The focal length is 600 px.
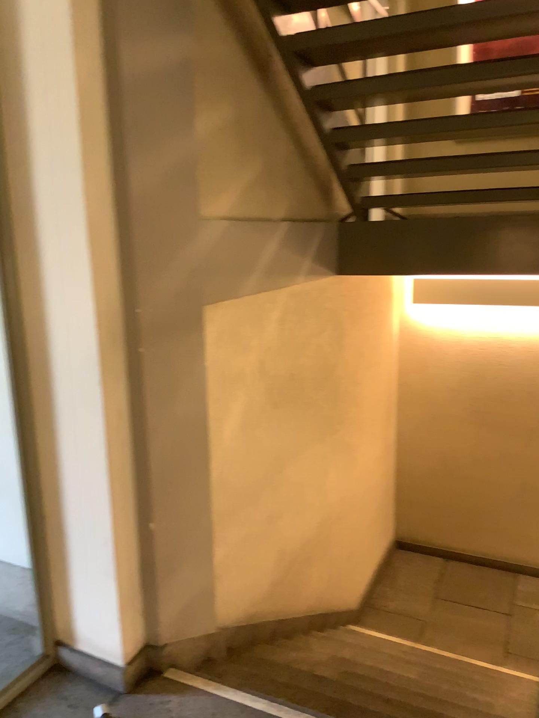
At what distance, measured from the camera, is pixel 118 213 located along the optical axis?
7.04 ft

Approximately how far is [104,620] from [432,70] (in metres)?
2.81

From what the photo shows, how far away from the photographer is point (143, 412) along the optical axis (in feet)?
7.56

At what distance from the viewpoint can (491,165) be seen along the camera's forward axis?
3.37m

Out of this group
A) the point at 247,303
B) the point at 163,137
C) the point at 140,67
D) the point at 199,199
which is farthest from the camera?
the point at 247,303

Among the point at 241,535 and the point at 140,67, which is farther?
the point at 241,535

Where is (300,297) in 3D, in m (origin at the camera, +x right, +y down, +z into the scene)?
(0.20, -0.34, 3.80)

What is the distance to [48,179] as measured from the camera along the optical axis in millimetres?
2068

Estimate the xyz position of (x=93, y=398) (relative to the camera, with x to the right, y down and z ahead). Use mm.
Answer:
(-641, 172, 2178)

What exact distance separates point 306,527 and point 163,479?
5.86 feet

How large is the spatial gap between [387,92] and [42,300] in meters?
1.93

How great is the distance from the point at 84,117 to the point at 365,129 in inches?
68.4

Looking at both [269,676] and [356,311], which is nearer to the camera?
[269,676]

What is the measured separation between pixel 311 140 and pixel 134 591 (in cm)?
251

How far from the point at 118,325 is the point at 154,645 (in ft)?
4.46

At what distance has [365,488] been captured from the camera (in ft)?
16.2

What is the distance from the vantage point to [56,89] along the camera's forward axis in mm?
2018

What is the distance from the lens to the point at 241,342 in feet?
10.4

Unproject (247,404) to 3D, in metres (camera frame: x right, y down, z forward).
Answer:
(-0.12, 0.29, 3.29)

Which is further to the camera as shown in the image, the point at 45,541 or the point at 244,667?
the point at 244,667

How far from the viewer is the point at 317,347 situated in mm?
4043

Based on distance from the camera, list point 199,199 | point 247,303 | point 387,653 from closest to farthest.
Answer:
point 199,199, point 247,303, point 387,653

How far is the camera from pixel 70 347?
219 cm
